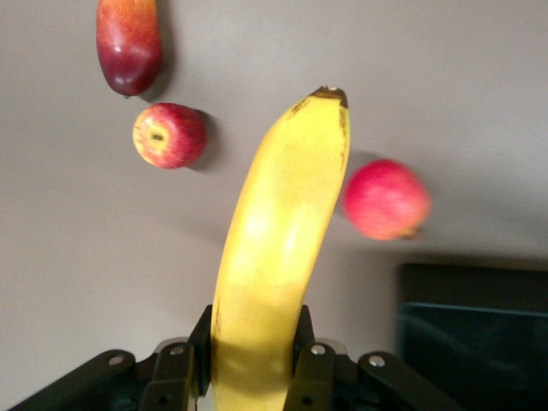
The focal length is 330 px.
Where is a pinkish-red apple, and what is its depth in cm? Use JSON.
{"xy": [386, 199], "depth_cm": 29.0}
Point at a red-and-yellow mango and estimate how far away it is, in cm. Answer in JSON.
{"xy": [128, 44], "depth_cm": 33.4}
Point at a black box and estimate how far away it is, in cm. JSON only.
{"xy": [471, 334], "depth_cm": 37.3}
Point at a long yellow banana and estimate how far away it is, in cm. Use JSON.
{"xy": [282, 232], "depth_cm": 11.3}
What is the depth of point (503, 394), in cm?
38.2
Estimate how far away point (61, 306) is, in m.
0.53
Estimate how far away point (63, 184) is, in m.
0.46
